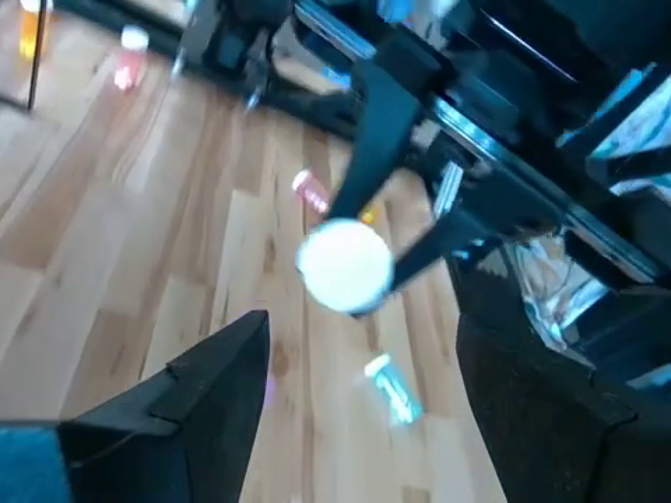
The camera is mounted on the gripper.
Operator: how far is the spot at pixel (597, 425) from the spot at pixel (120, 67) in real life
Robot: 60.2 cm
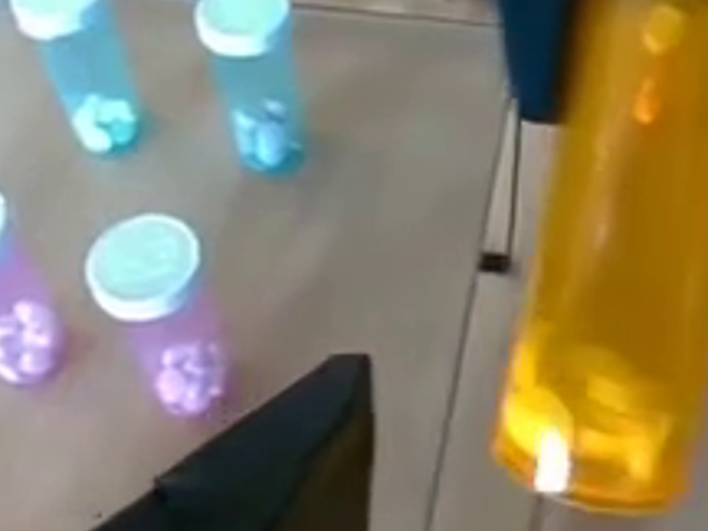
Operator: how far is the spot at pixel (237, 450) from the spot at pixel (185, 250) in real life
Robot: 17.7 cm
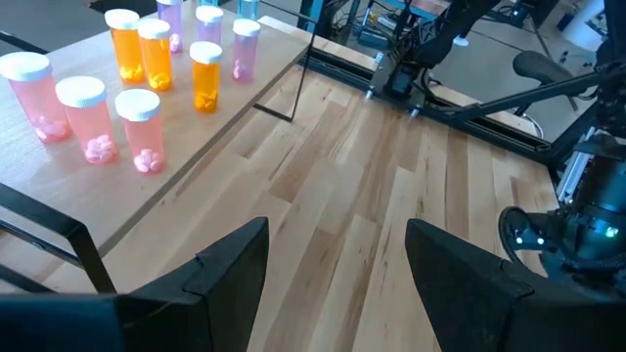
Operator: how far is the spot at pixel (444, 249) from the spot at pixel (313, 291) in real life
Robot: 30.7 cm
